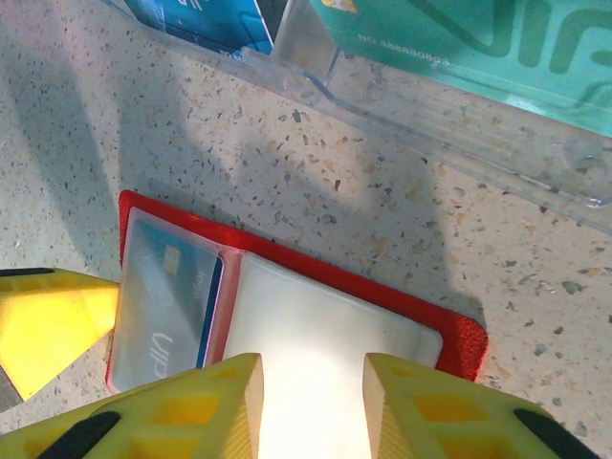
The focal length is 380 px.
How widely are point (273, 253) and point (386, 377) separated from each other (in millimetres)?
72

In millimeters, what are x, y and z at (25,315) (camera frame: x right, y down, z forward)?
(-115, 33, 150)

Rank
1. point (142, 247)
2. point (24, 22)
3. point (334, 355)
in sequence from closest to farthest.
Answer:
point (334, 355) → point (142, 247) → point (24, 22)

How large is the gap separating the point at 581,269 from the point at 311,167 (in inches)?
3.29

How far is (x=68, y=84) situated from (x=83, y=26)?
1.27 inches

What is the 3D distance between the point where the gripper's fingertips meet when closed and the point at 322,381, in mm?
36

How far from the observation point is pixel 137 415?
0.207 feet

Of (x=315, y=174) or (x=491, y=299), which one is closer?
(x=491, y=299)

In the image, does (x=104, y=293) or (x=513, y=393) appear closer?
(x=513, y=393)

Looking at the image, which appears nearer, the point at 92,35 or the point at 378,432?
the point at 378,432

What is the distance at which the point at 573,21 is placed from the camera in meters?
0.061

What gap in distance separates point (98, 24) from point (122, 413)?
7.99 inches

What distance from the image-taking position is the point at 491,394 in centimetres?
6.8

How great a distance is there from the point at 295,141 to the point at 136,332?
11.4cm

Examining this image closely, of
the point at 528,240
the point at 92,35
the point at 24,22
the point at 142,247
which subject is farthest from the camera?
the point at 24,22

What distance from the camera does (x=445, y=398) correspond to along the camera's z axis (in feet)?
0.232

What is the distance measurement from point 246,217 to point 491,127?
0.089 m

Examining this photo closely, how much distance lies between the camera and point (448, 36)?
8.2 cm

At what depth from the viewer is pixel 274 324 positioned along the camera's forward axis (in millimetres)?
134

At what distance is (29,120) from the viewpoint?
0.231 meters

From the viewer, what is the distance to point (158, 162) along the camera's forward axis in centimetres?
17.1

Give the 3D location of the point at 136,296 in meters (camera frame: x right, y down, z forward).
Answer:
(-0.078, 0.029, 0.169)

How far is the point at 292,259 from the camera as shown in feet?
0.441

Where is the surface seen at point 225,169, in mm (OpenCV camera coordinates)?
(-33, -26, 151)

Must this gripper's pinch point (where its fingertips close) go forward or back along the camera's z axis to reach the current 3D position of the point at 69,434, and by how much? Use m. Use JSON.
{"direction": "back", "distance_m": 0.035}

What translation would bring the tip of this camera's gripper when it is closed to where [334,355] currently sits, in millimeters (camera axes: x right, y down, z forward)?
(7, 6, 30)

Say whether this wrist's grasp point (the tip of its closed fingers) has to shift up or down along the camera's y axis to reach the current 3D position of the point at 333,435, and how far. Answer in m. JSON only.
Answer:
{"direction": "down", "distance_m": 0.034}
